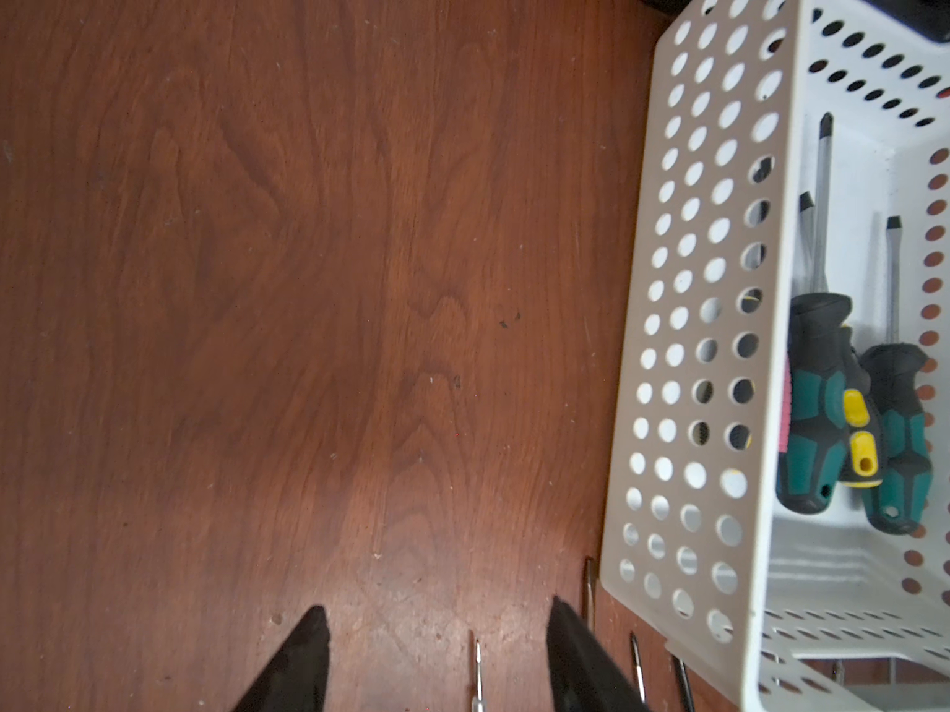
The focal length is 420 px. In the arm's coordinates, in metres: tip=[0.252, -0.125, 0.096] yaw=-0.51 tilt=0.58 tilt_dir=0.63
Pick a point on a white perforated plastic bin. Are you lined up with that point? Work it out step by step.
White perforated plastic bin: pixel (762, 586)
Spot straight below the gripper: (382, 520)
Error right in the picture ≈ 0.104 m
Error up in the picture ≈ -0.006 m
Picture right, in the arm's axes = (cos(yaw), sin(yaw)) = (cos(-0.51), sin(-0.51)) = (0.873, -0.488)
Picture up, in the arm's axes = (-sin(yaw), cos(yaw)) = (0.488, 0.873)
Move = error right × picture right + error up × picture up = 0.104 × (0.873, -0.488) + (-0.006) × (0.488, 0.873) = (0.088, -0.056) m
Target = tip + move = (0.252, -0.125) + (0.088, -0.056) = (0.340, -0.181) m
Length of the move = √(0.088² + (-0.056)²) = 0.104 m
Lined up (within 0.02 m)? 0.104 ≥ 0.02, so no
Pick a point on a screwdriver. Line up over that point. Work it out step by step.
Screwdriver: pixel (894, 503)
Spot straight below the gripper: (382, 520)
Error right in the picture ≈ 0.276 m
Error up in the picture ≈ -0.005 m (measured parallel to the ground, though from here the point appears above the landing spot)
Picture right, in the arm's axes = (cos(yaw), sin(yaw)) = (cos(-0.51), sin(-0.51)) = (0.873, -0.488)
Picture up, in the arm's axes = (-sin(yaw), cos(yaw)) = (0.488, 0.873)
Move = error right × picture right + error up × picture up = 0.276 × (0.873, -0.488) + (-0.005) × (0.488, 0.873) = (0.239, -0.139) m
Target = tip + move = (0.252, -0.125) + (0.239, -0.139) = (0.491, -0.264) m
Length of the move = √(0.239² + (-0.139)²) = 0.276 m
Lined up before moving (within 0.02 m)? 0.276 ≥ 0.02, so no
